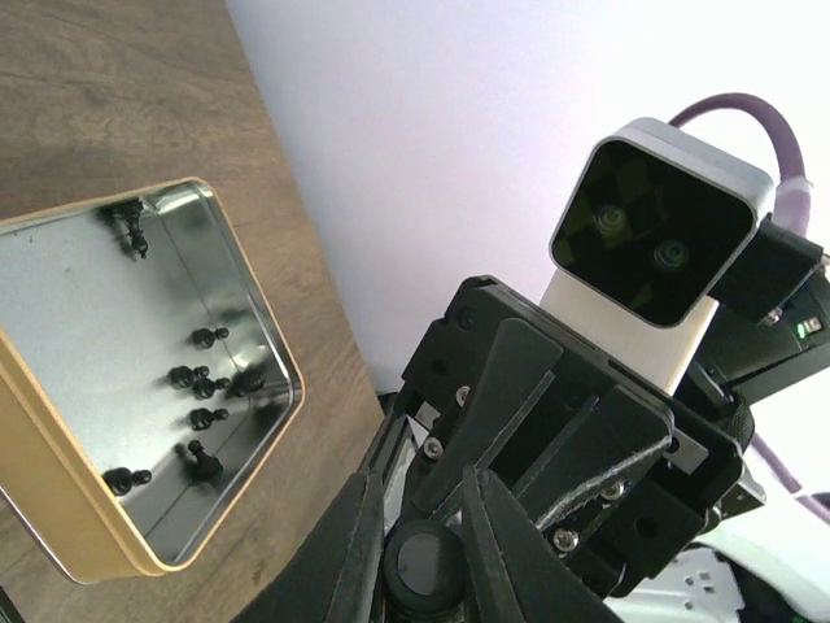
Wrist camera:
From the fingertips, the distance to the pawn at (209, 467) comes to 29 centimetres.
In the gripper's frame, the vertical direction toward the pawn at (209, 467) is down.
